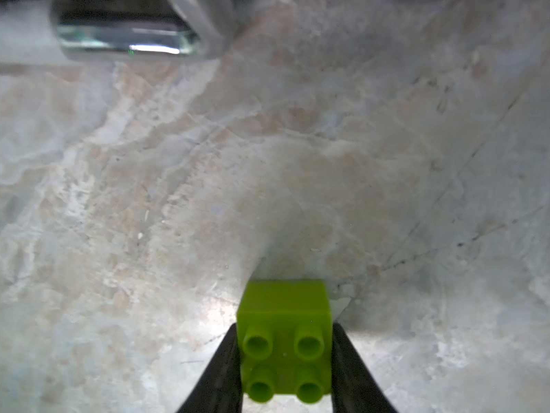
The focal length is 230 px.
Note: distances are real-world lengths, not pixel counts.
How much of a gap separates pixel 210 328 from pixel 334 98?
0.098 m

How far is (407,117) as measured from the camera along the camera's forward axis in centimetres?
7.8

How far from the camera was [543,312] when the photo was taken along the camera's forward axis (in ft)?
0.295

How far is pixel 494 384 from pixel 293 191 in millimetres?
118

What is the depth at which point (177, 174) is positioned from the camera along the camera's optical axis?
0.287 ft

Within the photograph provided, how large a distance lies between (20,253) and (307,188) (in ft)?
0.394

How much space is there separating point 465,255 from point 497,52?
2.59 inches

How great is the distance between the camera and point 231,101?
0.264 ft

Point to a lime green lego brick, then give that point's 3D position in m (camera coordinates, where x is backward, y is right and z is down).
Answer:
[284,343], at (-0.077, 0.003, 0.042)

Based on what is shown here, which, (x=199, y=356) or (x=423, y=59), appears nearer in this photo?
(x=423, y=59)

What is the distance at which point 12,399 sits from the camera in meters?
0.115

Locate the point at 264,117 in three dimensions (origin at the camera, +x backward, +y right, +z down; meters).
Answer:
(-0.081, -0.003, -0.029)

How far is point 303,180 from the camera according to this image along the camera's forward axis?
0.085 meters

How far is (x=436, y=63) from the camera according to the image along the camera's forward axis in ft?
0.243

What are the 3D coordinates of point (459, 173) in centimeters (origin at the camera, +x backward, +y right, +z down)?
(-8.1, 6.6, -1.1)

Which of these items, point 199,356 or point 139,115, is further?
point 199,356

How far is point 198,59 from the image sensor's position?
75 mm
